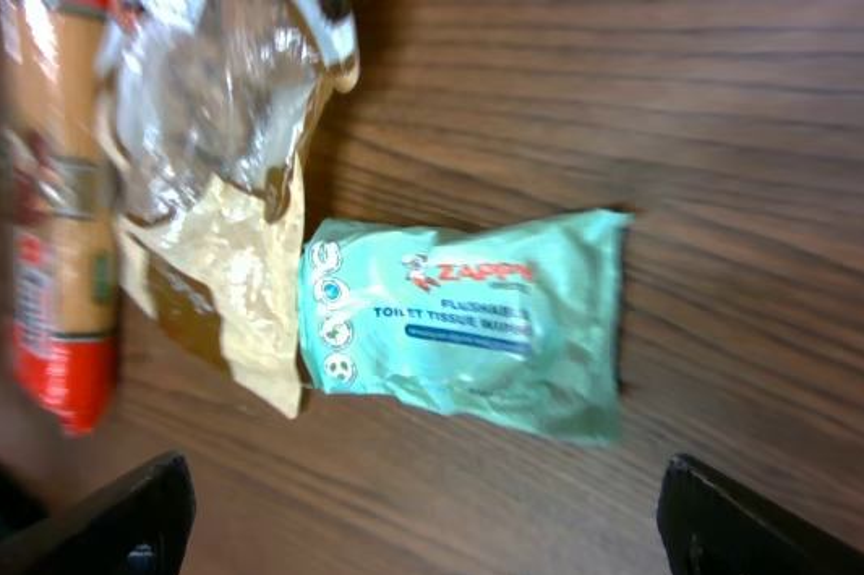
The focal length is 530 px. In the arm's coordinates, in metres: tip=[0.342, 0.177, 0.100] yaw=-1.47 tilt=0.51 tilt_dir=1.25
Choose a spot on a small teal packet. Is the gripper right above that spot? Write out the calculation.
Small teal packet: at (462, 323)
Spot straight below the gripper: (548, 343)
Error right in the picture ≈ -0.029 m
Error up in the picture ≈ 0.003 m
Picture right, in the arm's axes = (cos(yaw), sin(yaw)) = (cos(-1.47), sin(-1.47)) = (0.101, -0.995)
Picture up, in the arm's axes = (-sin(yaw), cos(yaw)) = (0.995, 0.101)
Move = error right * picture right + error up * picture up = -0.029 * (0.101, -0.995) + 0.003 * (0.995, 0.101) = (0.000, 0.029) m
New position = tip + move = (0.342, 0.177) + (0.000, 0.029) = (0.342, 0.206) m
Distance to move = sqrt(0.000^2 + 0.029^2) = 0.029 m
Lined up (within 0.02 m)? 0.029 >= 0.02, so no
